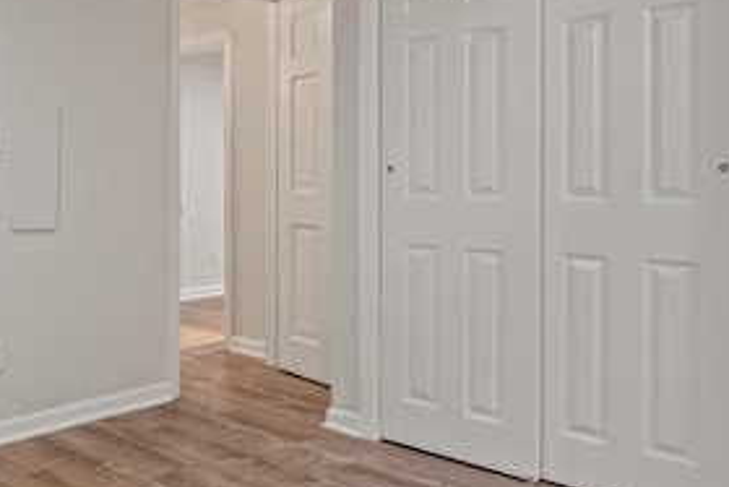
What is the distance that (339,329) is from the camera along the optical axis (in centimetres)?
380

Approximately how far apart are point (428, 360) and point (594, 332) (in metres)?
0.69

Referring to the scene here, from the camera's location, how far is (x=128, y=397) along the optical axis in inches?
152

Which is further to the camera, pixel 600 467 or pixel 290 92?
pixel 290 92

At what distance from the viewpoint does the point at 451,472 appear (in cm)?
334

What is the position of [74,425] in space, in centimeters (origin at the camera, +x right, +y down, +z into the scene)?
(-132, 84, 355)

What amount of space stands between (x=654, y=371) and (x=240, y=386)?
2.18m

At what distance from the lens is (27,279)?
11.1 ft

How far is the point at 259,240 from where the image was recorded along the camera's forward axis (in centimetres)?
507

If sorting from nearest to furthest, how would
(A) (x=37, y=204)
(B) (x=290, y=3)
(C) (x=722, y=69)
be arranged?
1. (C) (x=722, y=69)
2. (A) (x=37, y=204)
3. (B) (x=290, y=3)

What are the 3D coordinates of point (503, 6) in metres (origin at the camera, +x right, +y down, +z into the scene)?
(0.50, -0.90, 3.25)

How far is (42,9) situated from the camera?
132 inches

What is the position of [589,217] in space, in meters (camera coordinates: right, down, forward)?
(0.76, -0.10, 3.13)

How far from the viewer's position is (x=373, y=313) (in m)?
3.65

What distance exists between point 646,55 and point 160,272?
2.35m

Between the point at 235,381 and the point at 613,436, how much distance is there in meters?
2.11

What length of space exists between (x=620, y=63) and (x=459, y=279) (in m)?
0.99

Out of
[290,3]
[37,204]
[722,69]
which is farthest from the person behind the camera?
[290,3]

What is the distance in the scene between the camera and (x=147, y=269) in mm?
3953

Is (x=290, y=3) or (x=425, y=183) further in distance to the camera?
(x=290, y=3)

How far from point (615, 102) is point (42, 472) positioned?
248 cm

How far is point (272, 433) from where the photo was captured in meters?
3.67
